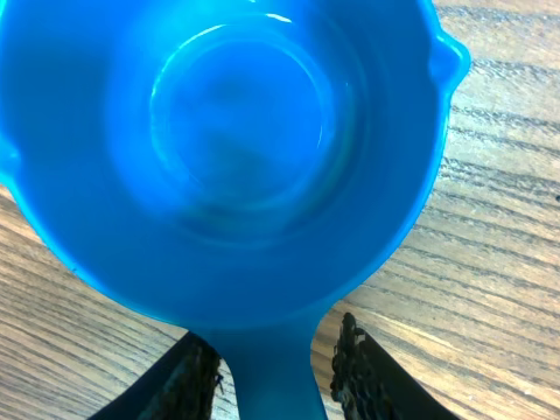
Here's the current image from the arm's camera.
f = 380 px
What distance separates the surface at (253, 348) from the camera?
8.0 cm

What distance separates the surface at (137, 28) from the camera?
10.1 cm

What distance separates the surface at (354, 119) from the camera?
10.7 cm

